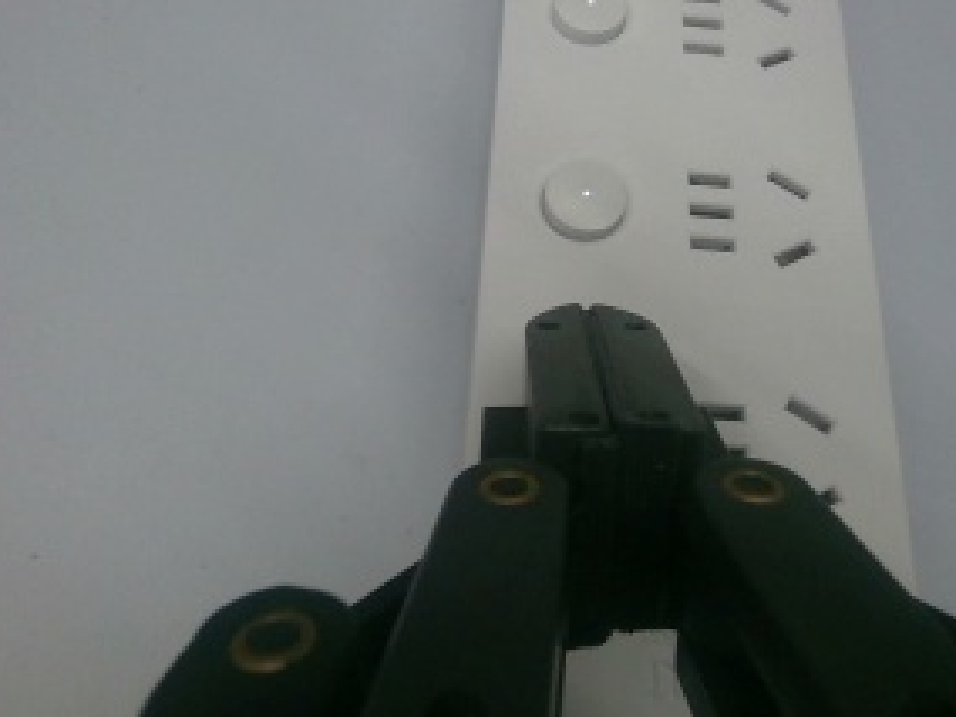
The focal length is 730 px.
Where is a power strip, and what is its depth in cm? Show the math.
Location: (674, 207)
Edges: (486, 252), (870, 252)
Apparent size = 870 - 486 = 384 px
Actual size ≈ 6.3 cm
Depth = focal length × actual size / apparent size = 730 × 6.3 / 384 = 12.0 cm
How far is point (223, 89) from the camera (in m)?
0.164
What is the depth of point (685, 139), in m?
0.126
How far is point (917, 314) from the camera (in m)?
0.153
